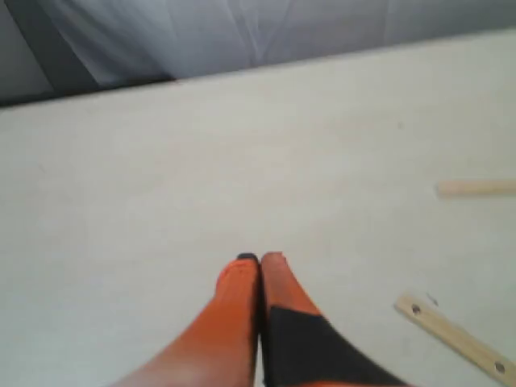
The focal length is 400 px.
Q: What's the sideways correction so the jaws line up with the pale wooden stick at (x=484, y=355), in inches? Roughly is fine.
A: 8 to the right
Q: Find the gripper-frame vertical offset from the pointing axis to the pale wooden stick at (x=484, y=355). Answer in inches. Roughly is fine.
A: 8 down
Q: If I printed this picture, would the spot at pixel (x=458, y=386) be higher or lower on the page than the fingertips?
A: lower
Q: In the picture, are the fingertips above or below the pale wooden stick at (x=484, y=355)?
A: above
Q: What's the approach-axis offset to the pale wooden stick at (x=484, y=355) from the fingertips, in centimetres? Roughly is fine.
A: 16
